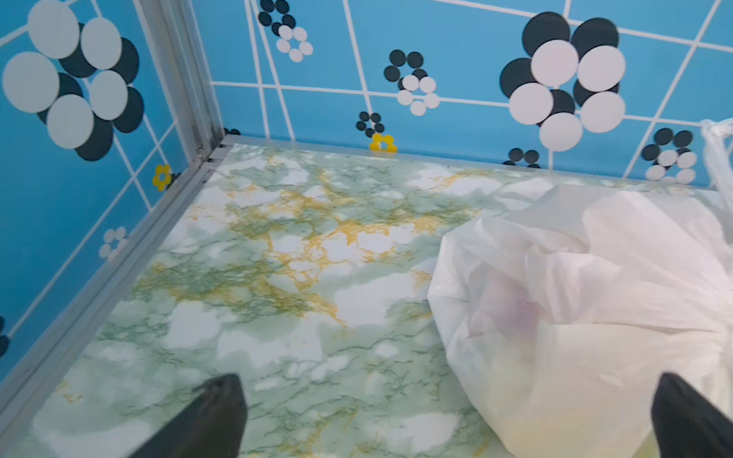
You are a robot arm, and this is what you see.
Q1. From where this photo was taken, how far away is the spot at x=594, y=156, in centimeters?
A1. 50.6 centimeters

Q2. So how far is the spot at x=293, y=124 from the spot at x=659, y=274, in centimeters?
A2. 46.3 centimeters

Q3. Depth to the spot at x=377, y=125, please. Answer in centimeters.
A3. 54.7 centimeters

Q4. how far is the spot at x=36, y=229 from the spot at x=633, y=229 in real life
Answer in centimeters.
A4. 48.3 centimeters

Q5. Quick one: depth of the spot at x=36, y=229, in centimeters?
A5. 42.6 centimeters

Q6. I need to know if the spot at x=633, y=229 is closer than 49 centimeters to the camera. Yes or no?
A6. Yes

Q7. What distance is the spot at x=293, y=124 from the camera at, in centimeters?
A7. 57.2 centimeters

Q8. How far is the spot at x=659, y=274 from where the picture was taken, in centimeters?
A8. 23.0 centimeters

